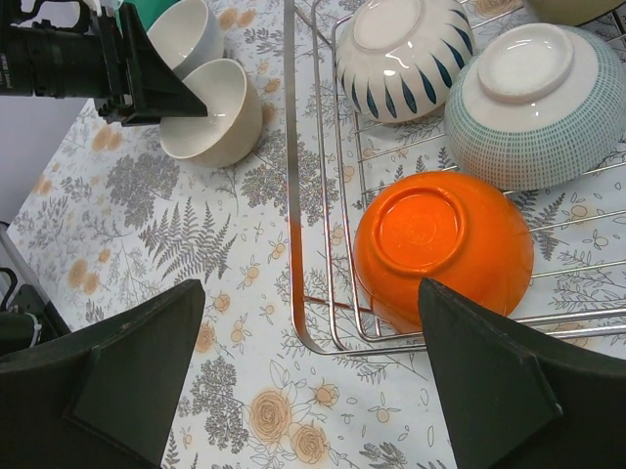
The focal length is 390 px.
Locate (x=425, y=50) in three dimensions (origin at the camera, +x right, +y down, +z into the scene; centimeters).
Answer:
(7.9, -13.3, 26.8)

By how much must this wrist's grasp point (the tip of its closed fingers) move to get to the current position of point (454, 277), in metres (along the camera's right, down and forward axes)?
(0.078, 0.002, 0.058)

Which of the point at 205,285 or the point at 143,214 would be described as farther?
the point at 143,214

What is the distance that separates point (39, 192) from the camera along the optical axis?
64.1cm

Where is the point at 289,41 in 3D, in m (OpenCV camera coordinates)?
(-0.018, -0.146, 0.283)

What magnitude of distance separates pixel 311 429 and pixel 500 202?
214 millimetres

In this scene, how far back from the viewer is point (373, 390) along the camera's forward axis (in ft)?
0.928

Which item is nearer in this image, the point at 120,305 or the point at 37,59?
the point at 37,59

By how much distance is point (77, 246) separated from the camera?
20.96 inches

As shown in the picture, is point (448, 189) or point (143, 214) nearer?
point (448, 189)

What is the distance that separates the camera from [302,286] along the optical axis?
21.9 cm

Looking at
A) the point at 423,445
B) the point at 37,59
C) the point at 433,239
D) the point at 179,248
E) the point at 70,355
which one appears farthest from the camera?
the point at 179,248

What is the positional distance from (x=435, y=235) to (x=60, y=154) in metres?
0.678

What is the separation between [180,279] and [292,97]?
0.242 metres

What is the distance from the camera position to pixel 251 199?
0.401 meters

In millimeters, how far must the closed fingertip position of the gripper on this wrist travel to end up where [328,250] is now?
120

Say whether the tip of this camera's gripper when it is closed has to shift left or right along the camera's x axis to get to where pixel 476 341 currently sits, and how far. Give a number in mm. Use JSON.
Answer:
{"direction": "right", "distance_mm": 42}

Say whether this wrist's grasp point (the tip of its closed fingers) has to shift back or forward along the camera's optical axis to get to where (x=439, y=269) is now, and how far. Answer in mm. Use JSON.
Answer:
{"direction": "forward", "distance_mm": 59}

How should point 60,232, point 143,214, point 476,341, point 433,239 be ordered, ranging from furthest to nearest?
point 60,232 > point 143,214 > point 433,239 > point 476,341

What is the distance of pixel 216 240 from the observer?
40.7 centimetres

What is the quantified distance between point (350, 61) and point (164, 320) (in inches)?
10.02

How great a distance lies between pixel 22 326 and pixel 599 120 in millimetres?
606

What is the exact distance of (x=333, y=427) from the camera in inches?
11.35

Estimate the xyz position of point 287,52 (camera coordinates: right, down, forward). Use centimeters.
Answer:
(-1.9, -13.6, 27.9)

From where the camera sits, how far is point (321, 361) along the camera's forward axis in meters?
0.309

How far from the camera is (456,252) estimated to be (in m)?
0.205

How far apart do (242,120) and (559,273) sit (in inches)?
11.26
